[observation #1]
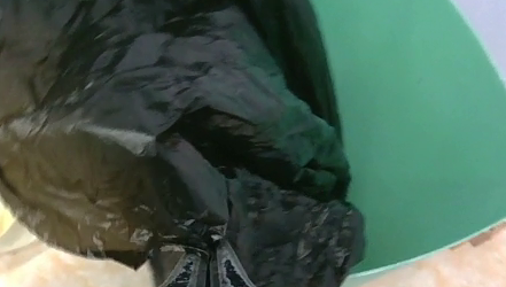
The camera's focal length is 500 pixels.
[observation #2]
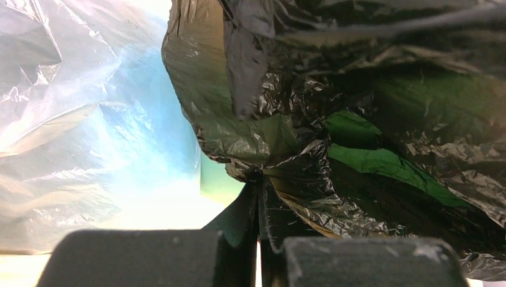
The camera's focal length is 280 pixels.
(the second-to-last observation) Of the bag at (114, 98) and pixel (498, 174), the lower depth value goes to the bag at (114, 98).
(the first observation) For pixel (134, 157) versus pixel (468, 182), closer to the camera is pixel (134, 157).
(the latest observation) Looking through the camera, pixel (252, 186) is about 12.4 centimetres away.
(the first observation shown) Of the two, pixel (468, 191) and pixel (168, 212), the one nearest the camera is pixel (168, 212).
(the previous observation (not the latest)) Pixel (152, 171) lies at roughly 13.7 centimetres from the camera.
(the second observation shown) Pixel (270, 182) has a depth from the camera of 13.1 centimetres.
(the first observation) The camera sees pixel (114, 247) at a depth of 15.4 centimetres.
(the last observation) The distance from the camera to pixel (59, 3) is 16.8 centimetres.
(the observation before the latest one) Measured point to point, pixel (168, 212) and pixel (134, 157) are 1.8 centimetres apart.
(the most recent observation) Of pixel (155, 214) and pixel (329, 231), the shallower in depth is pixel (329, 231).
